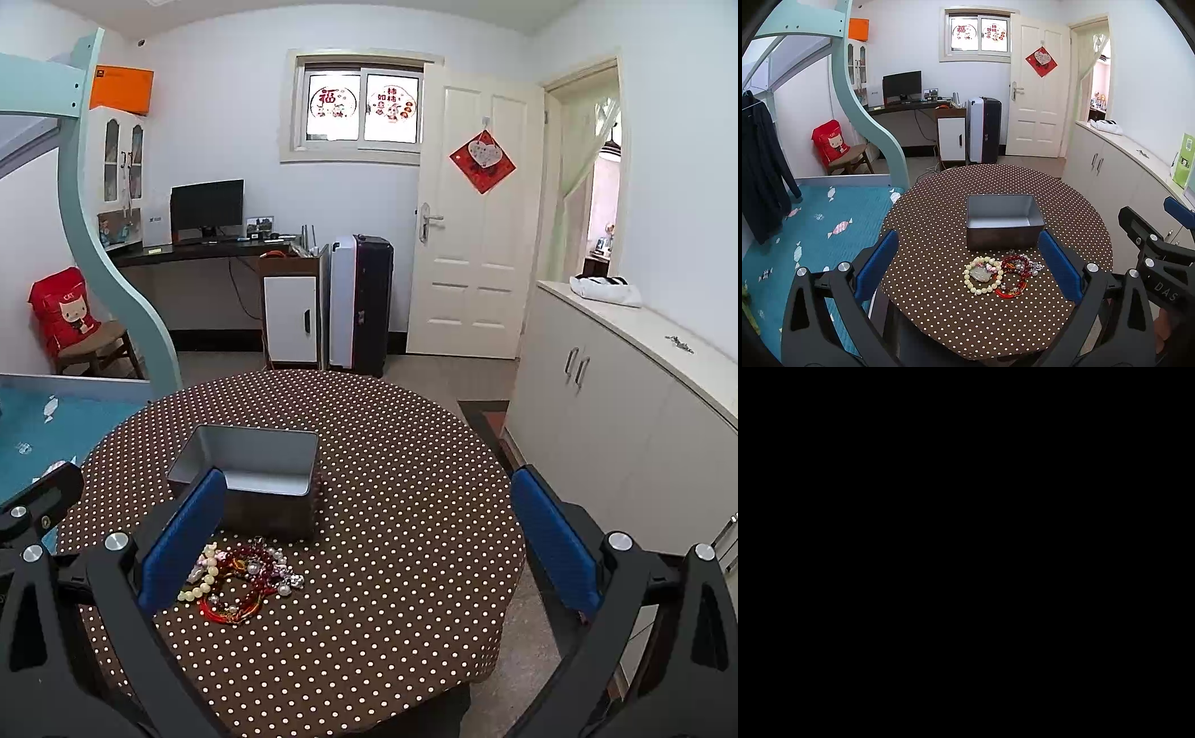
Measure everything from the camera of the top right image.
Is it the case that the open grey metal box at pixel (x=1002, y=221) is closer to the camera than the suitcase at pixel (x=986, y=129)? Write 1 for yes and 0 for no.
1
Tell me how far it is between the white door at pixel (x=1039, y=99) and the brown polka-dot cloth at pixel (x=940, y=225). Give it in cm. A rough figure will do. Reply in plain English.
A straight line from the white door at pixel (x=1039, y=99) to the brown polka-dot cloth at pixel (x=940, y=225) would be 214cm long.
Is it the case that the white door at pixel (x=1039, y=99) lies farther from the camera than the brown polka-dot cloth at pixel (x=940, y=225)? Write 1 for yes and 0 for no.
1
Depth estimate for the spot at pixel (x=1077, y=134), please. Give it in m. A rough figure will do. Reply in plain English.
Along the camera's viewing axis, the spot at pixel (x=1077, y=134) is 1.16m out.
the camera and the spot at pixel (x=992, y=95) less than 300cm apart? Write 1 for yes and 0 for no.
1
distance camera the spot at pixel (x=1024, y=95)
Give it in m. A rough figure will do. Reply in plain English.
The z-distance from the camera to the spot at pixel (x=1024, y=95) is 1.90m.
